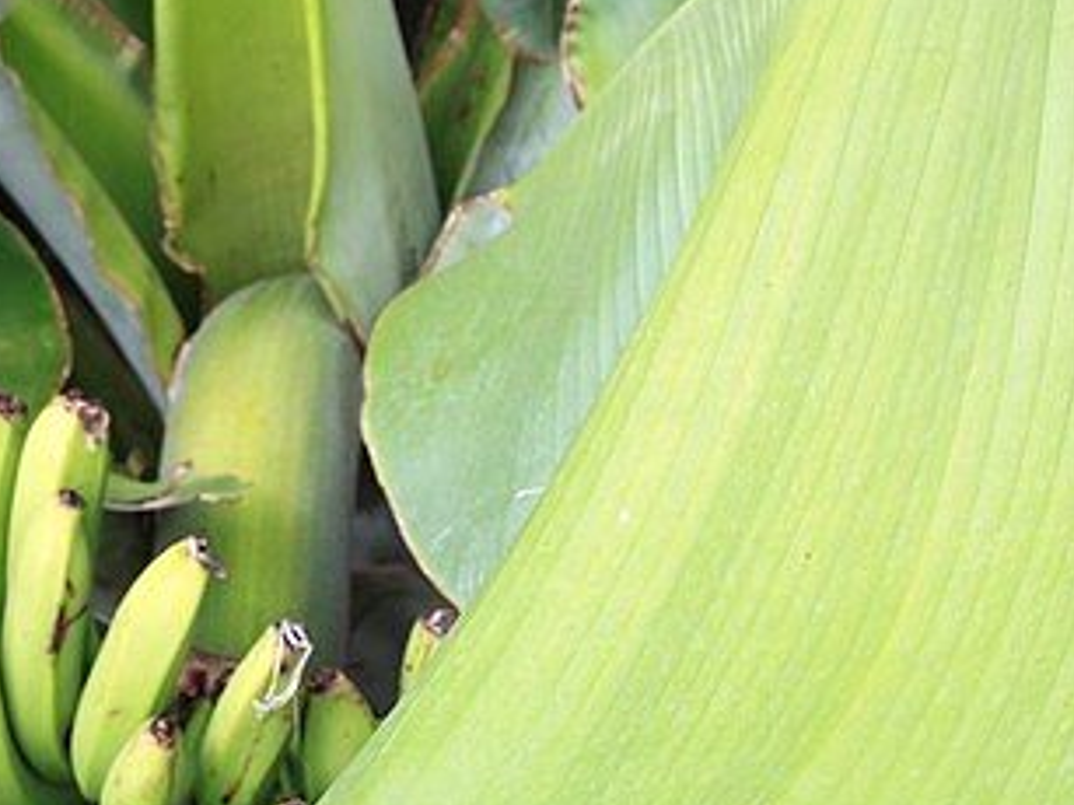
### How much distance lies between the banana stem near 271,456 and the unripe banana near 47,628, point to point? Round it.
Approx. 0.2 m

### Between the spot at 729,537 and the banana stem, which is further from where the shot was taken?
The banana stem

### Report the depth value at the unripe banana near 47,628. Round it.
Approx. 1.4 m

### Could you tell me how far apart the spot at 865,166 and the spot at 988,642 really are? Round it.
Approx. 0.2 m

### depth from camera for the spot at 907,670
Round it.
Approx. 1.2 m

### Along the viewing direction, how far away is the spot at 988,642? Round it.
Approx. 1.2 m

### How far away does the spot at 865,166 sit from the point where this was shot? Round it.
Approx. 1.2 m

